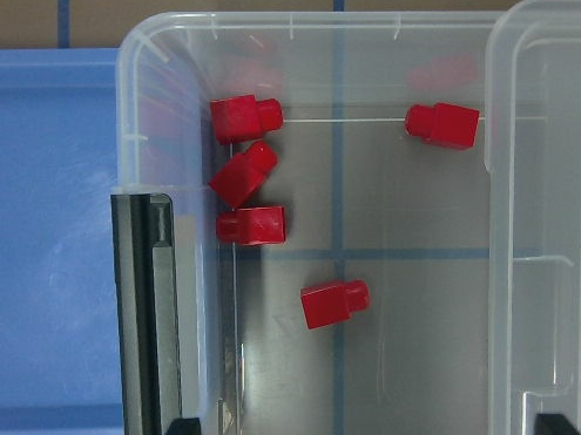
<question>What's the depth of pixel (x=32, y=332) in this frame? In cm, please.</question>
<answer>49.2cm.</answer>
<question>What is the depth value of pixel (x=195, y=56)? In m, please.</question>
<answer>0.362m.</answer>
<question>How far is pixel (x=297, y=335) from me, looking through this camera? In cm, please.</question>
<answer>48.7cm.</answer>
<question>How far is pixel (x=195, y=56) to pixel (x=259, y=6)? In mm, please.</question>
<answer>150mm.</answer>
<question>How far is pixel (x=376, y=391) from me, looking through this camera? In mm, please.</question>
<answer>488mm.</answer>
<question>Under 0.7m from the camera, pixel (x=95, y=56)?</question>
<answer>Yes.</answer>
